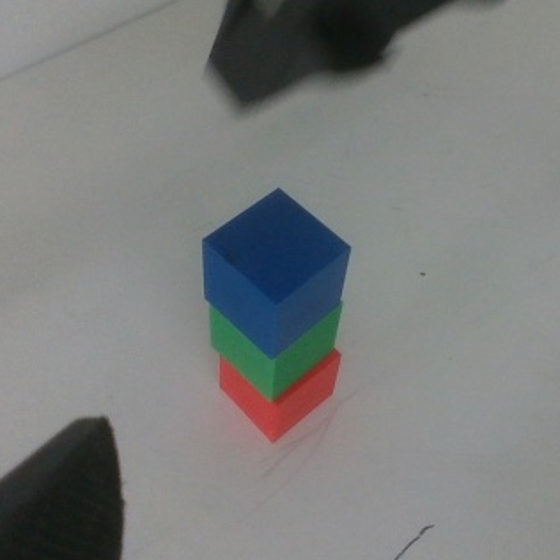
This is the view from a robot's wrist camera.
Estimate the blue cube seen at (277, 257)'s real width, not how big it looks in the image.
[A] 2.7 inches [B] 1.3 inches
[A] 2.7 inches
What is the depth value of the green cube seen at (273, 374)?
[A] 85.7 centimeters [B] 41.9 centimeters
[B] 41.9 centimeters
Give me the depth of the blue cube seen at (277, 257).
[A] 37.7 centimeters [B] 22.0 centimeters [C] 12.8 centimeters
[A] 37.7 centimeters
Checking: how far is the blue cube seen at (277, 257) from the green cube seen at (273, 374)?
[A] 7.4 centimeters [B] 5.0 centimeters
[A] 7.4 centimeters
